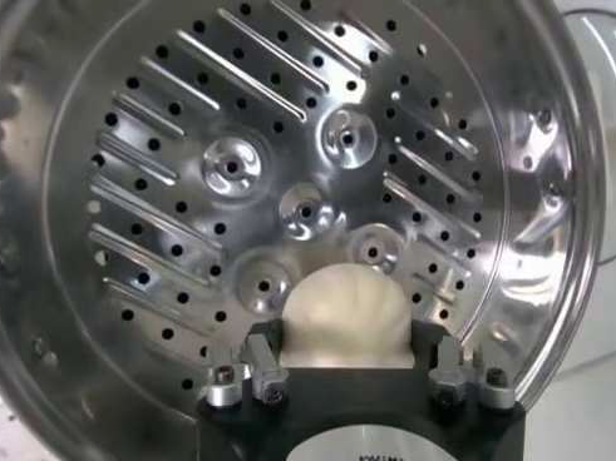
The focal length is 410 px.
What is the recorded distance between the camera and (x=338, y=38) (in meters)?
0.246

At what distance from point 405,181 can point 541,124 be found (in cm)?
8.5

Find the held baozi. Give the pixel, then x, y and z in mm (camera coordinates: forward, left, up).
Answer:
(345, 320), at (218, -20, -48)

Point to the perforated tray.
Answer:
(299, 163)

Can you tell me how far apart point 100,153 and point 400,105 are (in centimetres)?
17.7

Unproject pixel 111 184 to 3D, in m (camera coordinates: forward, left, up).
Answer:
(0.228, 0.107, 0.025)

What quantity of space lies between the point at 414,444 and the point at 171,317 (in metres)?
0.165

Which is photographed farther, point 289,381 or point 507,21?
point 507,21

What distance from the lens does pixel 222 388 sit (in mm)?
143

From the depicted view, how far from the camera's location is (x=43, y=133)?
0.679 feet

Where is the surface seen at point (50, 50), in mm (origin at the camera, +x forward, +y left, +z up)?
(186, 113, 79)

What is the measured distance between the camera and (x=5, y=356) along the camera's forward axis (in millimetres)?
165

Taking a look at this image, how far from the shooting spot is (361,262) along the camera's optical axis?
262 millimetres

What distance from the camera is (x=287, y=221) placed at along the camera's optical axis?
0.819 feet

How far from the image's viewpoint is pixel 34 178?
0.206 m

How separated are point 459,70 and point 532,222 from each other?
0.355ft

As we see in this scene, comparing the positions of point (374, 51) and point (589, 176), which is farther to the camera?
point (374, 51)

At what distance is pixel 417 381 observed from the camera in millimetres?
152

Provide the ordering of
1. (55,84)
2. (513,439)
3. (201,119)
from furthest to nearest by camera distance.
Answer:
(201,119), (55,84), (513,439)
